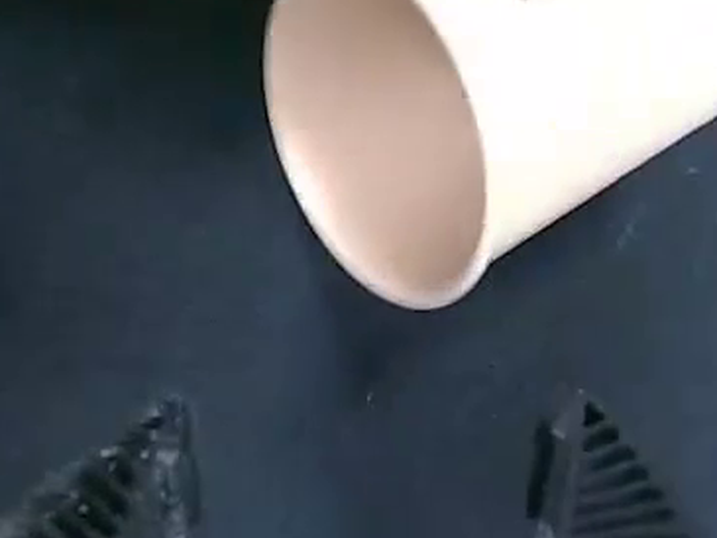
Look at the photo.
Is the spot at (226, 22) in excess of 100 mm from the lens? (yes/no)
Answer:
Yes
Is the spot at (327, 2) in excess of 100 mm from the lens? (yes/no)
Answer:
Yes
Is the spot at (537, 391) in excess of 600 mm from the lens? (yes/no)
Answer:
No
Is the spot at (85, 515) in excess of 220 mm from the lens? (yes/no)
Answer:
No
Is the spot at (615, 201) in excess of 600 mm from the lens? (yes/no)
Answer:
No
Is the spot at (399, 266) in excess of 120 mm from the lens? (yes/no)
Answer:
Yes
